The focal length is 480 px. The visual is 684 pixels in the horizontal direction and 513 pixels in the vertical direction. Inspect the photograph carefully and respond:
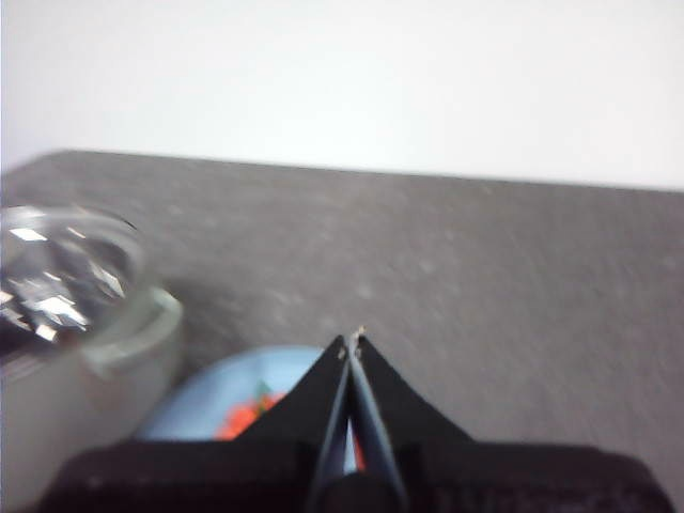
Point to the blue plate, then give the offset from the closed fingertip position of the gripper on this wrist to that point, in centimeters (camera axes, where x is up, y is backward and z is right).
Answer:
[204, 410], offset (-10.5, -27.3, -12.3)

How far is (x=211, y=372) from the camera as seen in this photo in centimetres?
42.1

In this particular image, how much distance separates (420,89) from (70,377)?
623 millimetres

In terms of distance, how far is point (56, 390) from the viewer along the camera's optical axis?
0.999 feet

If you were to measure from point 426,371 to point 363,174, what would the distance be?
1.466 ft

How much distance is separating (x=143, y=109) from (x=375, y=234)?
550 mm

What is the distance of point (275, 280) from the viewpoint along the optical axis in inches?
22.58

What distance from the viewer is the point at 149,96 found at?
2.910 feet

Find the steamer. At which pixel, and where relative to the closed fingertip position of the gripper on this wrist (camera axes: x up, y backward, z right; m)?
[64,354], offset (-0.036, -0.168, -0.178)

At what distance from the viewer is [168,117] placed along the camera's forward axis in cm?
89.9

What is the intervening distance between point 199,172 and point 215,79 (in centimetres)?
16.2

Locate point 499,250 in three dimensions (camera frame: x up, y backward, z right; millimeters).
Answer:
(6, -599, 185)

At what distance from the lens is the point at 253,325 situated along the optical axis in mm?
509

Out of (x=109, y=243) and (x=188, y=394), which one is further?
(x=109, y=243)

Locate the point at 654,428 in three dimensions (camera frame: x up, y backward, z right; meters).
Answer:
(-0.137, -0.382, 0.240)

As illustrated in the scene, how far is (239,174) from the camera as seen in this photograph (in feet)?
2.755

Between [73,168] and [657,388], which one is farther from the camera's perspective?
[73,168]

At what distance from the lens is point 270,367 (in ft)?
1.436

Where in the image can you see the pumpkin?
(244,420)

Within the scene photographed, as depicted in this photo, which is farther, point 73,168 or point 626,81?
point 73,168
